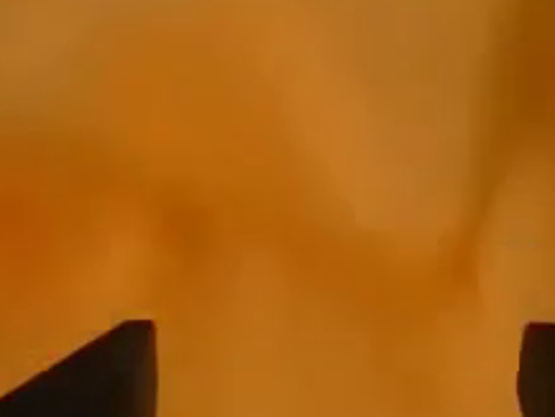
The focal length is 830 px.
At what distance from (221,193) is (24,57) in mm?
58

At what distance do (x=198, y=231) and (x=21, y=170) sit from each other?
4.5 cm

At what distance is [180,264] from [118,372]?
0.316ft

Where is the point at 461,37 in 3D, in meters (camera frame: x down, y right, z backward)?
(-0.035, 0.037, -0.168)

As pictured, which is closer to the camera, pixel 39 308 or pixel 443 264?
pixel 443 264

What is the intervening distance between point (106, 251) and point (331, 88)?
63 millimetres

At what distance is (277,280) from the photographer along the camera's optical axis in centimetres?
17.5

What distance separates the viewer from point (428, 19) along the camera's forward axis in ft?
0.559

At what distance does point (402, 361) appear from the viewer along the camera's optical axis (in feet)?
0.548

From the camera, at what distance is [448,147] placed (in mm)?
168

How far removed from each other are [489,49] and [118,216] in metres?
0.088

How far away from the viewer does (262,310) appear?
175 mm

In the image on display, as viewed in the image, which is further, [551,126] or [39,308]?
[39,308]

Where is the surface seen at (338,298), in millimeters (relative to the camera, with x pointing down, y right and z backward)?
(19, 13, -172)

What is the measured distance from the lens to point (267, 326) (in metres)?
0.175

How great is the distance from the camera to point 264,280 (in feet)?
0.577

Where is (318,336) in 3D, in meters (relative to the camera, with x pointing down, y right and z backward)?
(0.027, 0.008, -0.172)

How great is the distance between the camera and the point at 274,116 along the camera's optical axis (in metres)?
0.178

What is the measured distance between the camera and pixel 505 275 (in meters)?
0.164

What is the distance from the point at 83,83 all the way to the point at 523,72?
96mm
